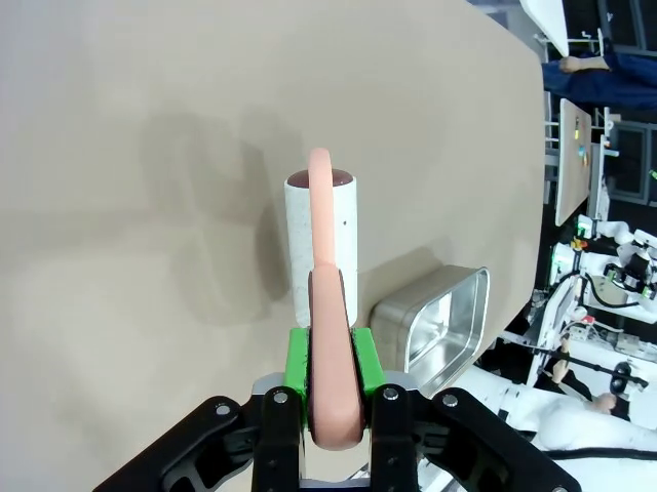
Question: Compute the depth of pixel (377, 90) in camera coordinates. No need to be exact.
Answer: About 317 millimeters

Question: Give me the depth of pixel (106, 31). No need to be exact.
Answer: About 157 millimeters

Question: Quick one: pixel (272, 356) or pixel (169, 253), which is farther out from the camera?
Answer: Pixel (272, 356)

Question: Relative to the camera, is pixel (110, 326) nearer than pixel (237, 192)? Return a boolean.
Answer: True

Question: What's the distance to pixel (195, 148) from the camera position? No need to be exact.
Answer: About 214 millimeters

